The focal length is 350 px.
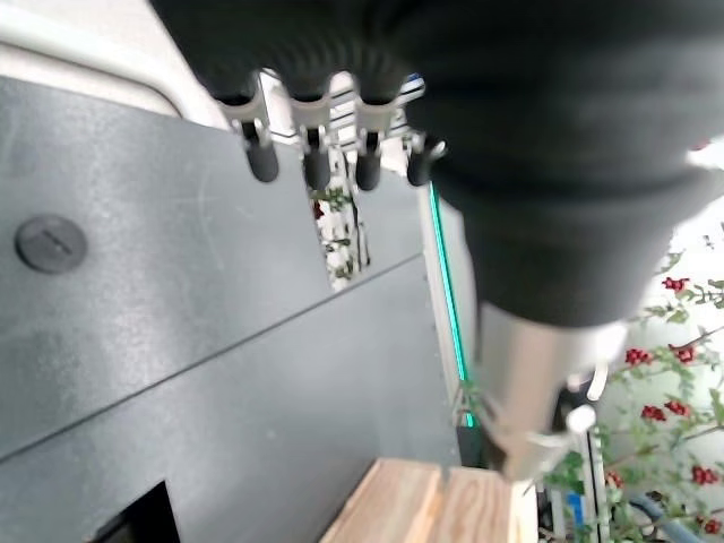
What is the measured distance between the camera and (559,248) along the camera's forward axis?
5.9 centimetres

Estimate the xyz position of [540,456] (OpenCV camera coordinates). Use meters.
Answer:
(0.044, 0.042, 0.092)

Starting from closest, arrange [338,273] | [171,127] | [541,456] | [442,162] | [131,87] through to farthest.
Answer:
[442,162] → [541,456] → [171,127] → [338,273] → [131,87]

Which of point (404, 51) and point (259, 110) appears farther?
point (259, 110)

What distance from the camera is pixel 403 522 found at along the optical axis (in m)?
0.29

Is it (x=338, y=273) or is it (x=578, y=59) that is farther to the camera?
(x=338, y=273)

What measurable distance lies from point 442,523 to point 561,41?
1.083ft

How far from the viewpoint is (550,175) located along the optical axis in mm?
54

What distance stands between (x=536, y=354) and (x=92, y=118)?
21.0cm

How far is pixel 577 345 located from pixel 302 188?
28.9 centimetres

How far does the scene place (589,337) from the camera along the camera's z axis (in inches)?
2.67

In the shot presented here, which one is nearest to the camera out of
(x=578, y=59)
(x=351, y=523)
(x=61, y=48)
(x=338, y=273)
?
(x=578, y=59)

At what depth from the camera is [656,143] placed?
49mm

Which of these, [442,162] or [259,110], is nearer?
[442,162]

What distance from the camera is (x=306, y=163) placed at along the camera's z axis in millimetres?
155

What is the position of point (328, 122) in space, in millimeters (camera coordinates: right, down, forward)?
(-16, -65, 137)

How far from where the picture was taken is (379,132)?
0.13m

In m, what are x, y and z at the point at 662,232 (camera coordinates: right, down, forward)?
(0.047, -0.010, 0.057)

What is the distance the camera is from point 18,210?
0.14 meters

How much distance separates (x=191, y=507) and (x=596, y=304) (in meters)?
0.22

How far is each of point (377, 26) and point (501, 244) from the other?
0.04 metres

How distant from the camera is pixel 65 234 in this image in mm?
151

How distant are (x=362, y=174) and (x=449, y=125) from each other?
103 mm
